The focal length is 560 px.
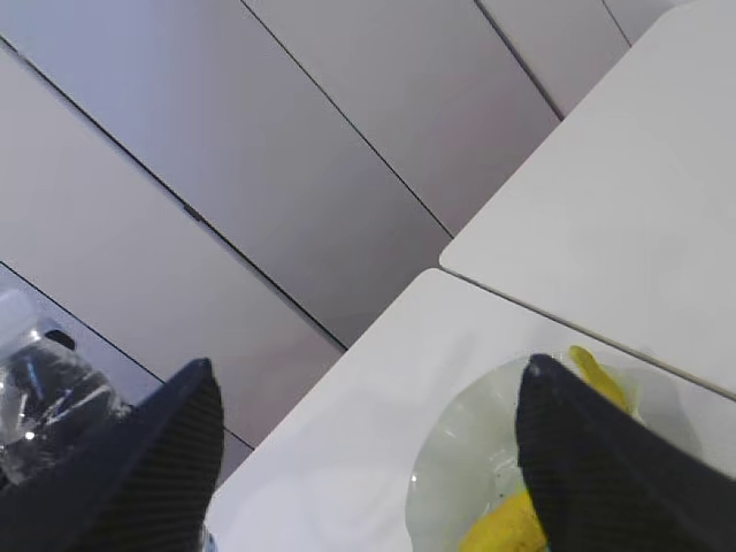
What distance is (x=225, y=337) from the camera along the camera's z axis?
4.693 feet

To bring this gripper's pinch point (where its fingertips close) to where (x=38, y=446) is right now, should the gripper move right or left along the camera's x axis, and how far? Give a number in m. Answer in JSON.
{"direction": "left", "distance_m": 0.138}

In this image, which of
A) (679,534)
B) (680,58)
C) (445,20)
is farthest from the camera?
(445,20)

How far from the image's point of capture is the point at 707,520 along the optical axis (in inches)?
2.48

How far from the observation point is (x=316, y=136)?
4.574 ft

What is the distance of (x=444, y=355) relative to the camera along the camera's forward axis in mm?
716

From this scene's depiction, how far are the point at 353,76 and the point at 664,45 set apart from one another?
28.12 inches

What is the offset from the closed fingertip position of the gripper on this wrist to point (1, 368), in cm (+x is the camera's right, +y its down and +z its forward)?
(-15.9, 2.4, 12.6)

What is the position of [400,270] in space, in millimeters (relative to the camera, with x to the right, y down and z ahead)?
(82, 45, 1543)

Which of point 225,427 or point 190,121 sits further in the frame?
point 225,427

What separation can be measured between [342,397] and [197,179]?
2.336 ft

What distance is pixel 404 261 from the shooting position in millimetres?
1542

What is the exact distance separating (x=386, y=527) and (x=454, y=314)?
11.29 inches

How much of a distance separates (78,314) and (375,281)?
72.6 cm

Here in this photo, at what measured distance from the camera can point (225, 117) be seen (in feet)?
4.28

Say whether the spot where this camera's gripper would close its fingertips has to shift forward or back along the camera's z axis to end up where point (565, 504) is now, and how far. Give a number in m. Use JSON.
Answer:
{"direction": "back", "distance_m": 0.026}

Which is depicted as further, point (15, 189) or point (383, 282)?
point (383, 282)

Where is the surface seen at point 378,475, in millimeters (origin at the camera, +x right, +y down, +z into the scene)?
(9, 251, 644)

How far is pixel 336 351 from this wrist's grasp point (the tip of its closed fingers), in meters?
1.43

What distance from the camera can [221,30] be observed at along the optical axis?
1264 mm

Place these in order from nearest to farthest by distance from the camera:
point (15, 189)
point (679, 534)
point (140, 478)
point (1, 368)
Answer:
point (679, 534) → point (140, 478) → point (1, 368) → point (15, 189)

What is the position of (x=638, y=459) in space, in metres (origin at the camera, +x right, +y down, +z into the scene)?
(0.037, 0.028, 0.078)

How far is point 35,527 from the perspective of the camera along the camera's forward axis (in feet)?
0.21

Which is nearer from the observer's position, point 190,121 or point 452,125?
point 190,121

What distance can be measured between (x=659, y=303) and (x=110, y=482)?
56.7cm

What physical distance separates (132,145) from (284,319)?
54.0cm

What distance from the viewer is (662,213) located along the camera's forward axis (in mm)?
631
